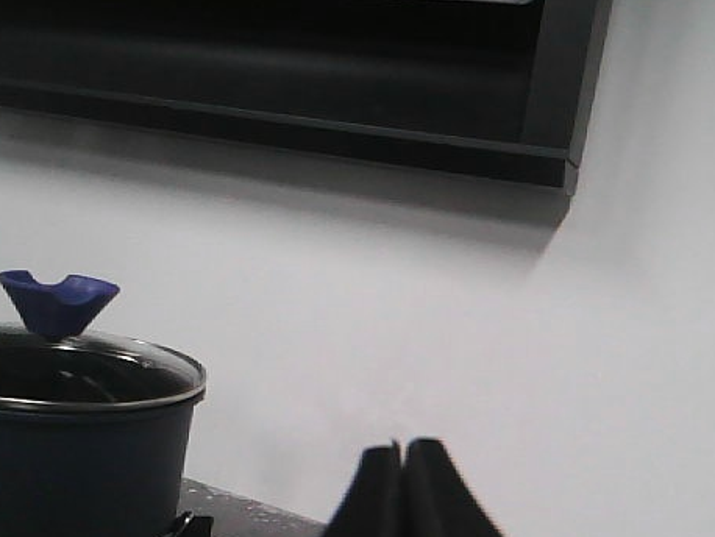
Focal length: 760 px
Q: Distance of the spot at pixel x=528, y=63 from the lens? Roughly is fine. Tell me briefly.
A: The depth is 0.56 m.
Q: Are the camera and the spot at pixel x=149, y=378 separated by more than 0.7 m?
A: no
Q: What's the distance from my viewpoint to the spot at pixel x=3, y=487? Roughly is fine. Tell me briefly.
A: 0.35 m, roughly.
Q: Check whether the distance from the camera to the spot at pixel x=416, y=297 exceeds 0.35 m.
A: yes
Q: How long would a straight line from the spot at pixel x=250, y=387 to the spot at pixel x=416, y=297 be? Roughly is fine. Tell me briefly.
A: Somewhere around 0.18 m.
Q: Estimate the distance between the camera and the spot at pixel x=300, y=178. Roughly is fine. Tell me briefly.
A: I'd say 0.67 m.
